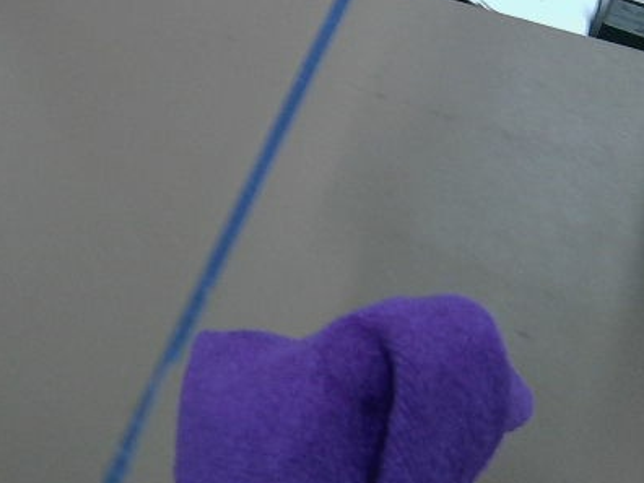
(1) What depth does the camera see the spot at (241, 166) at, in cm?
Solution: Approximately 44.6 centimetres
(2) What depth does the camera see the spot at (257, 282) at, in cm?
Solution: Approximately 42.4 centimetres
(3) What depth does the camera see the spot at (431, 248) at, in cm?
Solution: Approximately 41.9 centimetres
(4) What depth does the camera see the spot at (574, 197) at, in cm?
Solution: Approximately 41.9 centimetres
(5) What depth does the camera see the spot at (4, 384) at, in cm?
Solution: Approximately 42.0 centimetres
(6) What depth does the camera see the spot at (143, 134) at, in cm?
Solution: Approximately 46.0 centimetres
